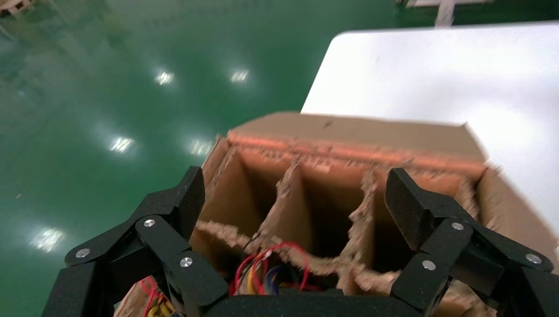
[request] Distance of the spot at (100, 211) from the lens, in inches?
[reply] About 64.8 inches.
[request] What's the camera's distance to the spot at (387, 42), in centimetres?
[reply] Close to 70.3 centimetres.
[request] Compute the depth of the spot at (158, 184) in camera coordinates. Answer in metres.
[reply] 1.681 metres, roughly.
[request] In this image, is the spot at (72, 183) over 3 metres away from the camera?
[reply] No.
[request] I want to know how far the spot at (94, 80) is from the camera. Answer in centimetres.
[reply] Roughly 243.3 centimetres.
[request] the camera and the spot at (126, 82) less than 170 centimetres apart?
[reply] No.
